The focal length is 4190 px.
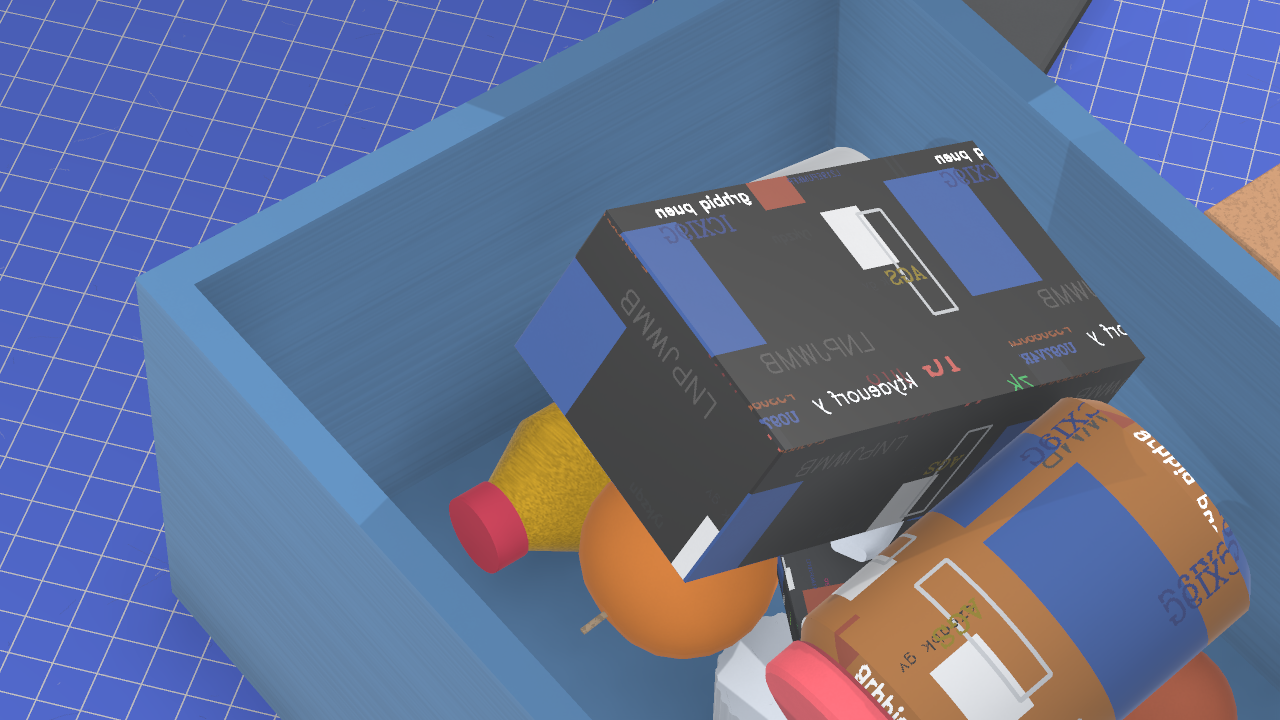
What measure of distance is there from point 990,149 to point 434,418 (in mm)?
223

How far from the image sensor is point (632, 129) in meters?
1.470

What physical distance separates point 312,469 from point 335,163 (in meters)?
0.337

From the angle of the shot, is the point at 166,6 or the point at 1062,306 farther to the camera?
the point at 166,6

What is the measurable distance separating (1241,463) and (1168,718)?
0.091m

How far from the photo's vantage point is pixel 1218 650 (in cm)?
148.5

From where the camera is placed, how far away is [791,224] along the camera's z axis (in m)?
1.309

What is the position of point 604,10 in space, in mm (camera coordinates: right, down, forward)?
(-14, -141, 1693)

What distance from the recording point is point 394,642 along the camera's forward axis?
1.328 metres

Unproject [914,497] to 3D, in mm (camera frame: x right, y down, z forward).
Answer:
(87, 44, 1330)

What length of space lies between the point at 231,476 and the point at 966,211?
25.7 centimetres

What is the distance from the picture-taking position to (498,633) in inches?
50.31

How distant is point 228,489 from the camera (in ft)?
4.568

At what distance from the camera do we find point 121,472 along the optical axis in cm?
153.5

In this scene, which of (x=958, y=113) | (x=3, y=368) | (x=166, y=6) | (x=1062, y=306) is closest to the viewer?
(x=1062, y=306)

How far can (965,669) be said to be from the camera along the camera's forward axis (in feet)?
4.128

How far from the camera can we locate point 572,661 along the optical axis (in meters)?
1.478

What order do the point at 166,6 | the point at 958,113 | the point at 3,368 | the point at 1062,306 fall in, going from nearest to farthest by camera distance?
1. the point at 1062,306
2. the point at 958,113
3. the point at 3,368
4. the point at 166,6

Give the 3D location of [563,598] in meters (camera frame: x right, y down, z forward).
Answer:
(-0.027, 0.085, 1.495)

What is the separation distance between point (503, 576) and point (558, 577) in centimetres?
2.0

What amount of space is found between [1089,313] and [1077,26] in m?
0.359

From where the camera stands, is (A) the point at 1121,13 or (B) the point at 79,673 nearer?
(B) the point at 79,673

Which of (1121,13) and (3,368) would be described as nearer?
(3,368)
